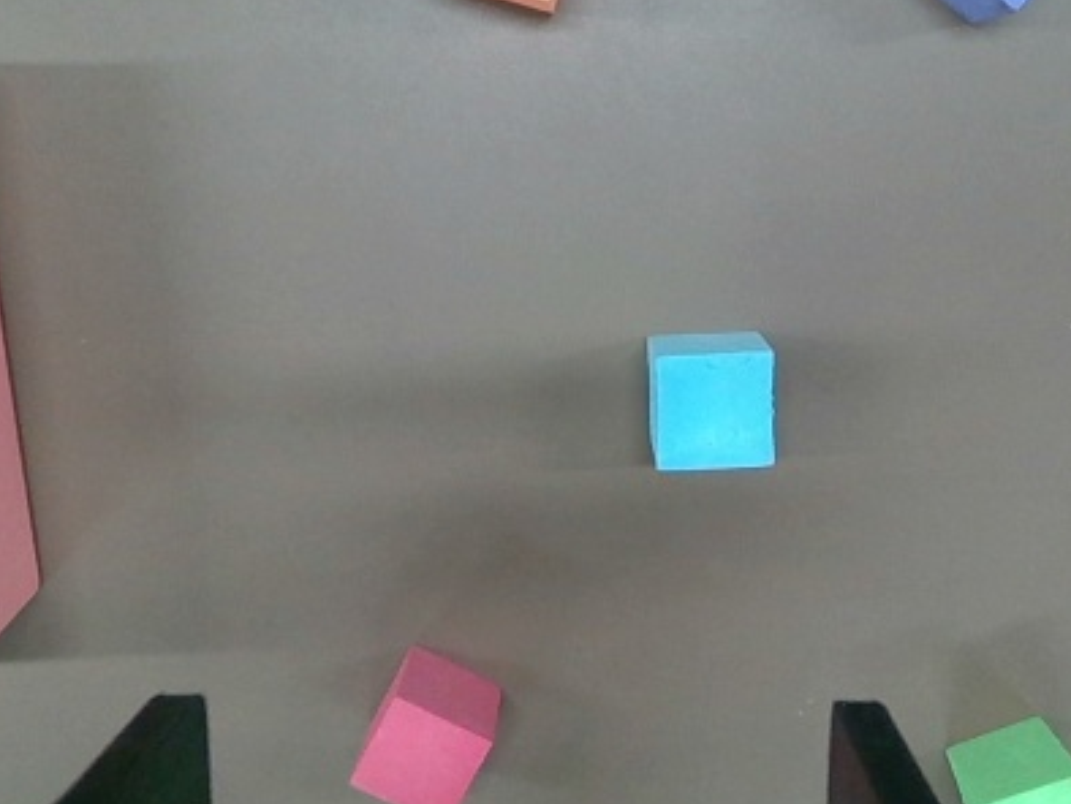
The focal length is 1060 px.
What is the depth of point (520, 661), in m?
0.62
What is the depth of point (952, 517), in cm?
60.4
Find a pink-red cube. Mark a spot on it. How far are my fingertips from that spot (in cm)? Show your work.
Where the fingertips would meet: at (524, 724), depth ≈ 16.4 cm
Pink-red cube: at (433, 729), depth ≈ 55.8 cm
Ahead = object depth − fingertip depth = 55.8 − 16.4 = 39.4 cm
Right of the fingertips ≈ -7.3 cm
Down from the fingertips ≈ 15.2 cm
Total distance = √(ahead² + right² + down²) = √(39.4² + (-7.3)² + 15.2²) = 42.9 cm
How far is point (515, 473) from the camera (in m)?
0.60
